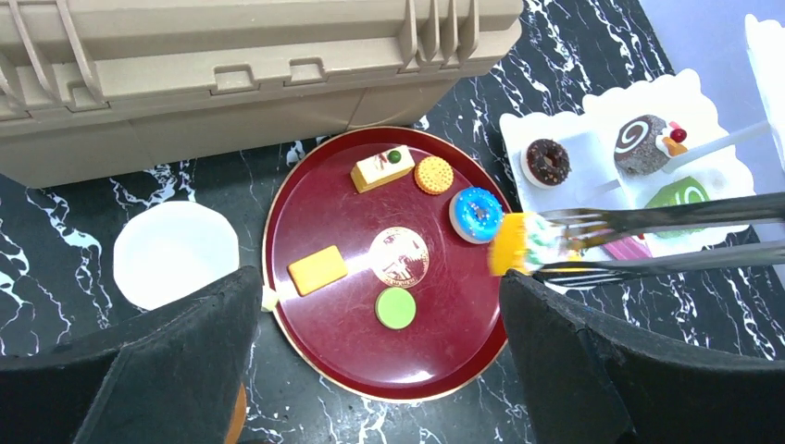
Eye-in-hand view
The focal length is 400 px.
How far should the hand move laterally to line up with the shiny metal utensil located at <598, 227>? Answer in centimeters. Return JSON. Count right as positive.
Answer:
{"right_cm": 15}
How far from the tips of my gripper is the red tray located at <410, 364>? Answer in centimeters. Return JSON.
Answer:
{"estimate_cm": 31}
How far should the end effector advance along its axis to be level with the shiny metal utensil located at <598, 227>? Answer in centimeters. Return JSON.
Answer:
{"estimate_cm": 9}
